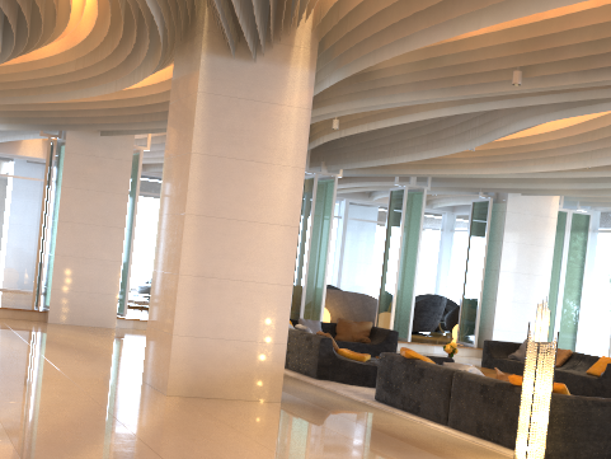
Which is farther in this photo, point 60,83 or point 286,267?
point 60,83

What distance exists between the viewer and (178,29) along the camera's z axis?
12.7 metres

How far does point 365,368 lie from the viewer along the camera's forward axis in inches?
569

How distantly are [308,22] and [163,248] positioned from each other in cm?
287

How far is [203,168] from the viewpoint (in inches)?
458

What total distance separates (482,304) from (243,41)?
13695 mm

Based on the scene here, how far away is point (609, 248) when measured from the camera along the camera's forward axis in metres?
24.7

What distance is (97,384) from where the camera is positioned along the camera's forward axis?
38.7 ft

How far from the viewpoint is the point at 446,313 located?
30180mm

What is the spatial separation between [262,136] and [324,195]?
1136 cm

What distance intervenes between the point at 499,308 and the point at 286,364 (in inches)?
352

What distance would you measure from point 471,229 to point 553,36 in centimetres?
1418

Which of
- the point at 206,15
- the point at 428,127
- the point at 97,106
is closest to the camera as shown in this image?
the point at 206,15

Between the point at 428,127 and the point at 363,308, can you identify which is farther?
the point at 363,308

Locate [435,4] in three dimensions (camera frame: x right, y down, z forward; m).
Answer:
(1.09, -1.88, 9.62)

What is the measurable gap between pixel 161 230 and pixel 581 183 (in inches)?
434

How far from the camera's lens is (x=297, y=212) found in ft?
39.3

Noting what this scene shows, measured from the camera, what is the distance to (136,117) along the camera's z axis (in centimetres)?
1875

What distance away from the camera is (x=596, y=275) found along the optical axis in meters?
25.0

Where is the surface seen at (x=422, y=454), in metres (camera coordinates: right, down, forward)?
(0.97, 1.87, 9.29)

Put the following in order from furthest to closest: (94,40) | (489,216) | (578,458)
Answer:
(489,216), (94,40), (578,458)

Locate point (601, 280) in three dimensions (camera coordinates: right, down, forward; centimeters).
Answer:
(651, 113, 2479)

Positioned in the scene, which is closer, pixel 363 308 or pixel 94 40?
pixel 94 40
